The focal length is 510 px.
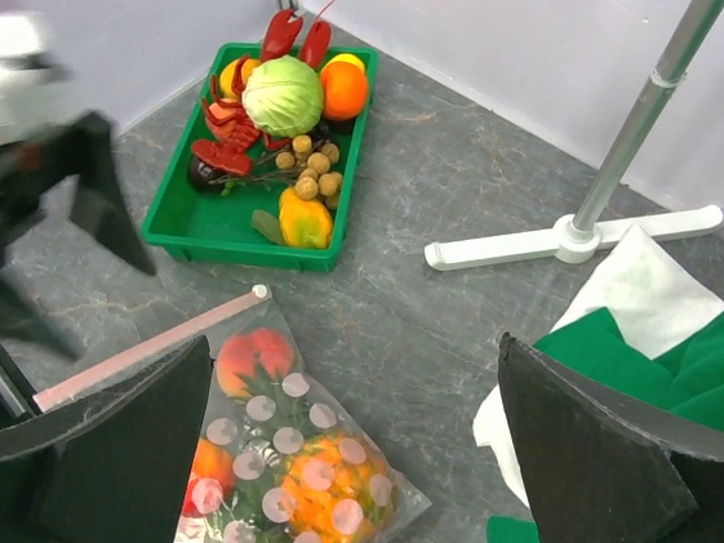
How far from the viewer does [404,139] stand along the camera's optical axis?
2.442ft

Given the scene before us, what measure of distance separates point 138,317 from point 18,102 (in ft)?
1.329

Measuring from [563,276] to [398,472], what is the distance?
0.309 m

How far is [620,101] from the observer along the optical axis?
0.626 meters

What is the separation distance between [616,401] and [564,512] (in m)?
0.027

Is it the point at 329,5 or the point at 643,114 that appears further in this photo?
the point at 329,5

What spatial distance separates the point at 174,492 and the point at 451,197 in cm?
61.0

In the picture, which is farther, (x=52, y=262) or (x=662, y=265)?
(x=52, y=262)

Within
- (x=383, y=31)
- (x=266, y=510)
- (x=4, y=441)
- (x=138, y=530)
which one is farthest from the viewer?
(x=383, y=31)

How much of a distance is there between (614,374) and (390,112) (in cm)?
48.9

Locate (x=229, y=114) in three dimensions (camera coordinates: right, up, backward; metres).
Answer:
(-0.181, 0.214, -0.690)

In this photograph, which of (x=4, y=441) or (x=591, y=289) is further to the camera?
(x=591, y=289)

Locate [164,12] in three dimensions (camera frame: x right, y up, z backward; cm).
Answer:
(-31.3, 41.1, -80.0)

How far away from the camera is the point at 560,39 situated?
2.065ft

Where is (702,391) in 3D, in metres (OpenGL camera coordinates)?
(0.249, -0.088, -0.364)

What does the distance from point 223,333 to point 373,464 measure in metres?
0.258

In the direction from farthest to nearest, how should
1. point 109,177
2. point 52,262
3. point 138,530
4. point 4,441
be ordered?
point 52,262, point 109,177, point 138,530, point 4,441

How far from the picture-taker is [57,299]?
641 millimetres

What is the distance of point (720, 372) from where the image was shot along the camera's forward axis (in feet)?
1.141

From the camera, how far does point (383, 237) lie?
0.659 metres

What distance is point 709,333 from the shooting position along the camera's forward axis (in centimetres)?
43.1

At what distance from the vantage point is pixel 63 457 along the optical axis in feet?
0.245

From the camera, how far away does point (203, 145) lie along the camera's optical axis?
648mm
